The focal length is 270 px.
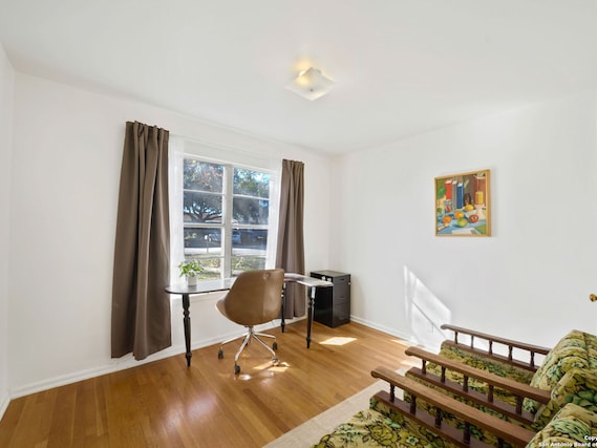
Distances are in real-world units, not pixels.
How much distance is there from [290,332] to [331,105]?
276cm

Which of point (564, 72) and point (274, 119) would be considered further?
point (274, 119)

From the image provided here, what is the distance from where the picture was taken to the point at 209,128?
3121 mm

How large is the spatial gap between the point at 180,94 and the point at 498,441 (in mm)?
3082

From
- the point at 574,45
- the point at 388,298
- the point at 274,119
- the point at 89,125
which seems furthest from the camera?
the point at 388,298

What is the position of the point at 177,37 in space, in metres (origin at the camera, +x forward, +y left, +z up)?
(1.72, 0.77, 1.18)

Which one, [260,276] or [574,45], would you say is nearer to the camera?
[574,45]

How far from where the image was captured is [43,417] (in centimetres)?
189

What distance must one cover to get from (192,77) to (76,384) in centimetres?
273

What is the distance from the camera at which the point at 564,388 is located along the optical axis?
1.11m

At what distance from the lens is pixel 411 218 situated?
3398 millimetres

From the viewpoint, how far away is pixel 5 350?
203 cm

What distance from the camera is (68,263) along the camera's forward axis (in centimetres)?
229

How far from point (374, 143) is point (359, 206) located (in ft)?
2.92

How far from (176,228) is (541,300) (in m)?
3.54

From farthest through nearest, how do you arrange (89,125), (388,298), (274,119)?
(388,298), (274,119), (89,125)

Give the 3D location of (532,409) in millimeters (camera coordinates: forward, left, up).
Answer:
(1291, -1080, -857)

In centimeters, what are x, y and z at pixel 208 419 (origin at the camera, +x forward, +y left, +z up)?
(192, 64, -138)

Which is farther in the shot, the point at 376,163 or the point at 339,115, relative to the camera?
the point at 376,163

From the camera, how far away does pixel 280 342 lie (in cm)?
324

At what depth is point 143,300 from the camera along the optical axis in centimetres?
250

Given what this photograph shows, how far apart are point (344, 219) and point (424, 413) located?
3.05 metres

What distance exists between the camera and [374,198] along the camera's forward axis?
3828mm
